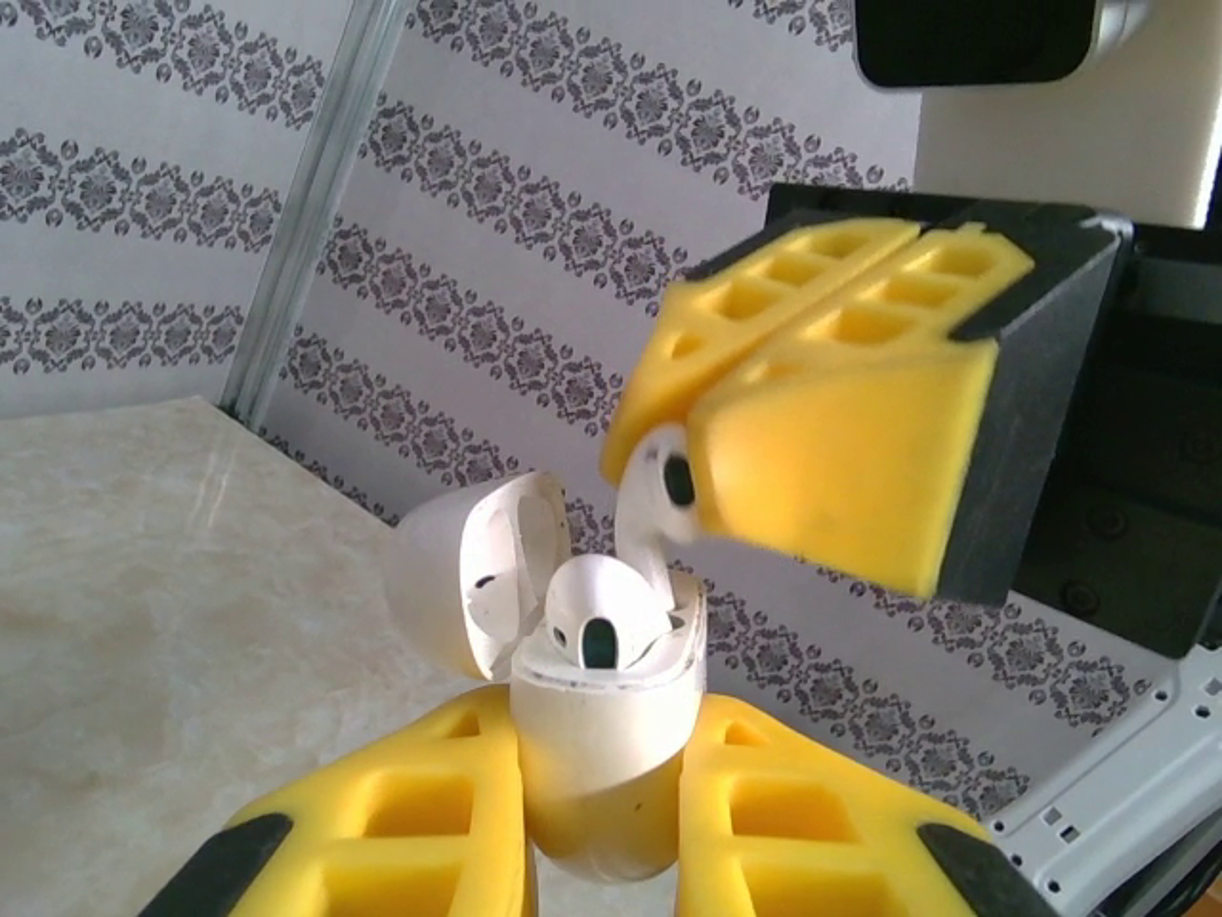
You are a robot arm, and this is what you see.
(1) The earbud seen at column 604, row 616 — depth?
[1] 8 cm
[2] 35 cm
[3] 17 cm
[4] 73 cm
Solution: 1
